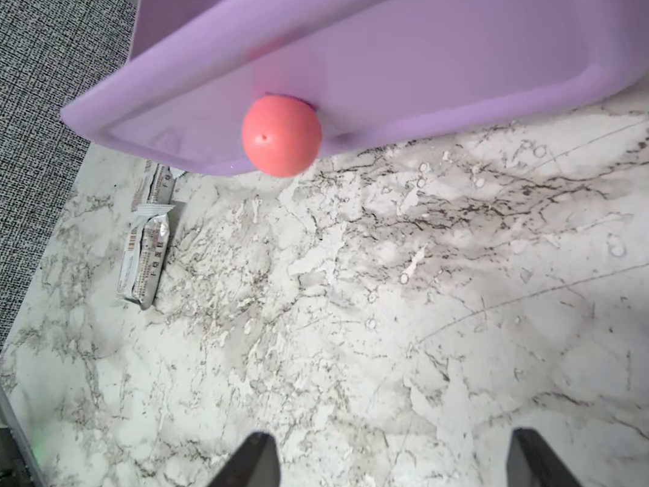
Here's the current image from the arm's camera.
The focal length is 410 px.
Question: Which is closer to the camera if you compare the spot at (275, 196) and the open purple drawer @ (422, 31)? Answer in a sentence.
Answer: The open purple drawer @ (422, 31) is nearer the lens.

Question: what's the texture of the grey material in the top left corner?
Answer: It has a woven, speckled fabric-like texture.

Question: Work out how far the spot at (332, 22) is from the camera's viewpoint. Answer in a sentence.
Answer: It's about 3.4 inches away.

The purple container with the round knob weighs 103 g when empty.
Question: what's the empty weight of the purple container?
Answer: It weighs 103 g when empty.

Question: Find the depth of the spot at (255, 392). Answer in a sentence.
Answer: The camera is 10.0 inches from the spot at (255, 392).

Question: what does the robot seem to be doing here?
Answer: It looks like it's working with the purple container that has a pink knob, maybe opening or closing it, though the photo alone doesn't confirm that.

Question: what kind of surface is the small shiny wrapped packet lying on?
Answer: It's lying on a white surface with grey and brown marble-style veining.

